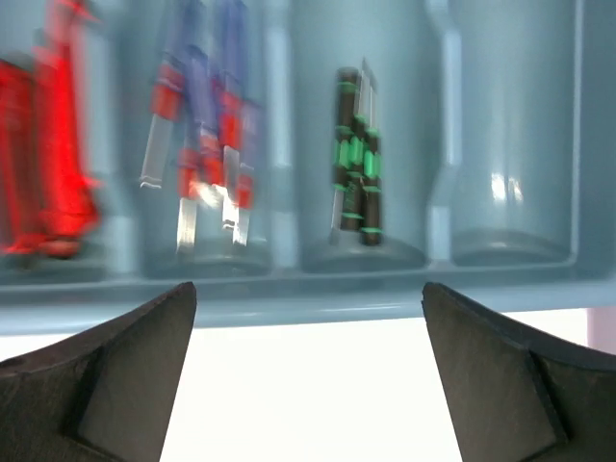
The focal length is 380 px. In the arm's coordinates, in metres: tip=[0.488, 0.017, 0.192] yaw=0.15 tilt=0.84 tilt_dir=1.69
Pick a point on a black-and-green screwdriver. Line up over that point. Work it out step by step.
Black-and-green screwdriver: at (347, 74)
Going straight down, the gripper lands at: (302, 261)
Offset right in the picture ≈ 0.042 m
Offset up in the picture ≈ 0.162 m
Picture right, in the arm's axes = (cos(yaw), sin(yaw)) = (cos(0.15), sin(0.15)) = (0.989, 0.149)
Picture up, in the arm's axes = (-sin(yaw), cos(yaw)) = (-0.149, 0.989)
Move = offset right × picture right + offset up × picture up = 0.042 × (0.989, 0.149) + 0.162 × (-0.149, 0.989) = (0.017, 0.166) m
Goal = tip + move = (0.488, 0.017) + (0.017, 0.166) = (0.505, 0.183) m
Length of the move = √(0.017² + 0.166²) = 0.167 m
Lined up before the move (within 0.02 m)? 0.167 ≥ 0.02, so no
